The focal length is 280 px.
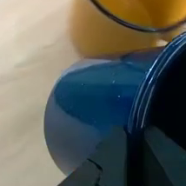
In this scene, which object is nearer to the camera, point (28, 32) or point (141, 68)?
point (141, 68)

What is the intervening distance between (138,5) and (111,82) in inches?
8.06

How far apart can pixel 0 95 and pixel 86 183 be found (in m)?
0.226

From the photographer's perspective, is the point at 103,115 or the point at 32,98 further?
the point at 32,98

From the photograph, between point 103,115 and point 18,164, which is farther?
point 18,164

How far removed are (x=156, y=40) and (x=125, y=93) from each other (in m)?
0.138

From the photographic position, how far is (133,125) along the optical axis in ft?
0.312

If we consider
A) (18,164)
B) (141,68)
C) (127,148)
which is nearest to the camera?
(127,148)

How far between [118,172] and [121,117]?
40 millimetres

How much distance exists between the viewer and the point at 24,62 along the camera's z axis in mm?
286

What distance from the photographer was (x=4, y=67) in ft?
0.919

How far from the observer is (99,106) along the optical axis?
4.72 inches

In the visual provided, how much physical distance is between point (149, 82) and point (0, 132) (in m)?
0.196

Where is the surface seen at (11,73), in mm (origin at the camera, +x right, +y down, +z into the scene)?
(-79, -19, 280)

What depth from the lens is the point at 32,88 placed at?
0.279m

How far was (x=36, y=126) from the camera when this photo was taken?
268 mm

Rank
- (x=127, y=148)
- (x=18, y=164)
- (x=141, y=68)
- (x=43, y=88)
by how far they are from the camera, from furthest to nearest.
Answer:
(x=43, y=88) → (x=18, y=164) → (x=141, y=68) → (x=127, y=148)

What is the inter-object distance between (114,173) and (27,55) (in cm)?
24.0

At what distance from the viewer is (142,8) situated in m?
0.298

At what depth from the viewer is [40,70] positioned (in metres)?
0.287

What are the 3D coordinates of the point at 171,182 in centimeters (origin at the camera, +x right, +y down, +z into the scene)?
(1.8, 2.0, 6.3)

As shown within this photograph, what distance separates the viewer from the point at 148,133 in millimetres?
94

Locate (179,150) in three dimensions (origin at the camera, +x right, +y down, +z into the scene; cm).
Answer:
(2.5, 1.7, 8.0)
